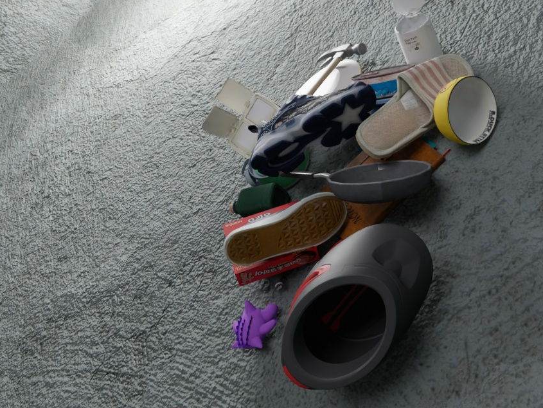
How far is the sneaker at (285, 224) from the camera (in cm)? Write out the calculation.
Edge pixels: (227, 258), (346, 205)
Physical size across the line of sight ~ 23.5 cm
Apparent size = sqrt((346 - 227)**2 + (258 - 205)**2) = 130 px
Focal length ~ 590 px
Depth = focal length * physical size / apparent size = 590 * 23.5 / 130 = 106.7 cm
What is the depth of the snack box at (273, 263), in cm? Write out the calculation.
Edge pixels: (235, 276), (317, 248)
Physical size across the line of sight ~ 16.4 cm
Apparent size = sqrt((317 - 235)**2 + (276 - 248)**2) = 87 px
Depth = focal length * physical size / apparent size = 590 * 16.4 / 87 = 111.2 cm
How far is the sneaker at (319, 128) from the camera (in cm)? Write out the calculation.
Edge pixels: (248, 159), (373, 89)
Physical size across the line of sight ~ 27.1 cm
Apparent size = sqrt((373 - 248)**2 + (159 - 89)**2) = 143 px
Depth = focal length * physical size / apparent size = 590 * 27.1 / 143 = 111.8 cm
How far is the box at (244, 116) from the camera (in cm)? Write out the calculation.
Edge pixels: (265, 96), (232, 148)
Physical size across the line of sight ~ 14.0 cm
Apparent size = sqrt((265 - 232)**2 + (148 - 96)**2) = 62 px
Depth = focal length * physical size / apparent size = 590 * 14.0 / 62 = 133.2 cm
